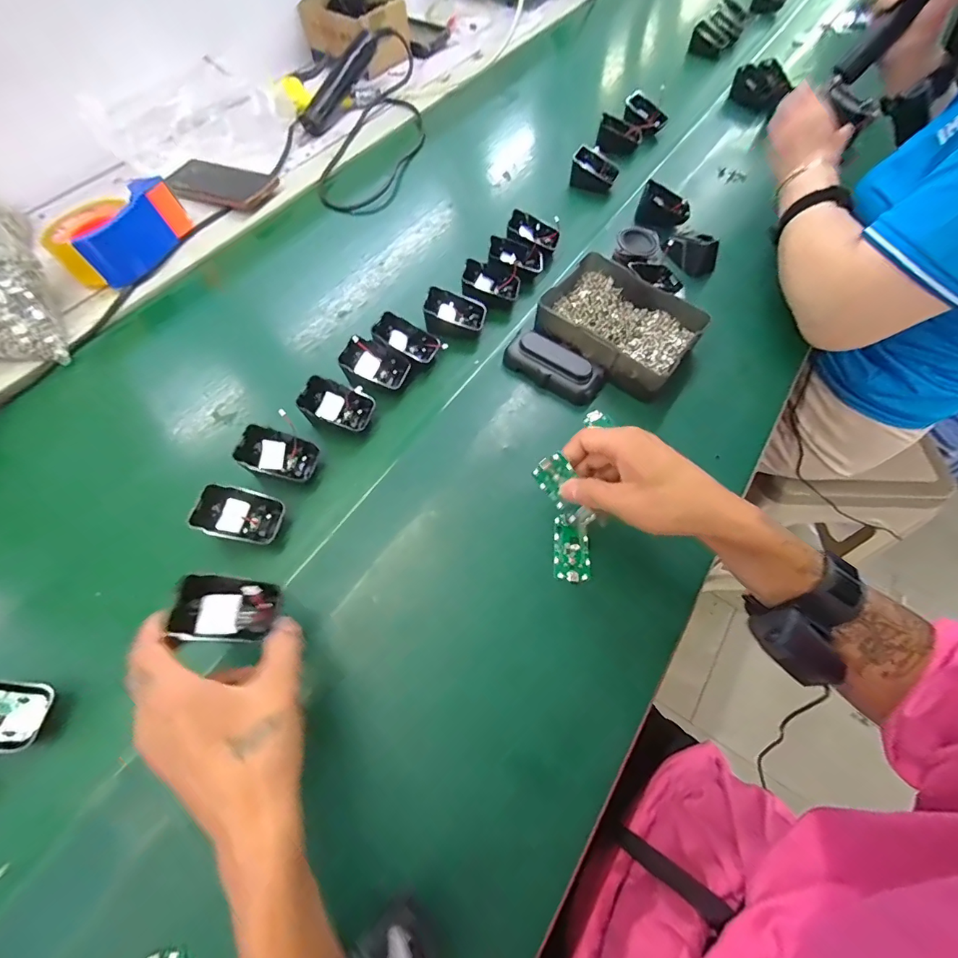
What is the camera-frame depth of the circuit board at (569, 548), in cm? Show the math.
Opposite edges: (564, 513), (563, 581)
Physical size across the line of sight: about 6.0 cm
Size in the image = sqrt((564 - 563)^2 + (581 - 513)^2) = 68 px
Focal length: about 450 px
Depth = focal length * physical size / size in the image = 450 * 6.0 / 68 = 39.7 cm
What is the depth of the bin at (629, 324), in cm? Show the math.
Opposite edges: (560, 281), (680, 364)
Physical size across the line of sight: about 16.3 cm
Size in the image = sqrt((680 - 560)^2 + (364 - 281)^2) = 146 px
Depth = focal length * physical size / size in the image = 450 * 16.3 / 146 = 50.2 cm
